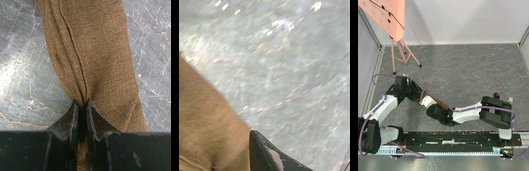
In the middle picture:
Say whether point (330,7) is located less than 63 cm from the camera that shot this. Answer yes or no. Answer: yes
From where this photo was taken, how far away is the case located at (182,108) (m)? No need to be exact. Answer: 0.18 m
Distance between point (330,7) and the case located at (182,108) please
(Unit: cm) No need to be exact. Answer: 21 cm
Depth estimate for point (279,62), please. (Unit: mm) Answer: 280 mm
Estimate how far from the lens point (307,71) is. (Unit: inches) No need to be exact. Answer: 13 in
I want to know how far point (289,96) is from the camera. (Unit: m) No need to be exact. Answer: 0.32 m
